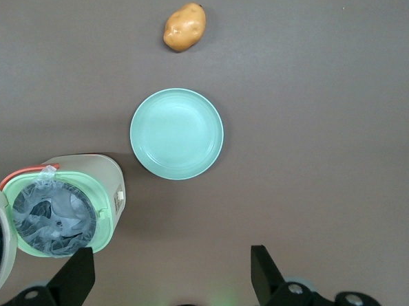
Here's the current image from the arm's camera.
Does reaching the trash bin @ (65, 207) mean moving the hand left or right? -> I'd say left.
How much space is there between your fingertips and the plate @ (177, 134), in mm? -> About 440 millimetres straight-line.
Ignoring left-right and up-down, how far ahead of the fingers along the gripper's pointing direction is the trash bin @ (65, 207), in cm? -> Around 27.2 centimetres to go.
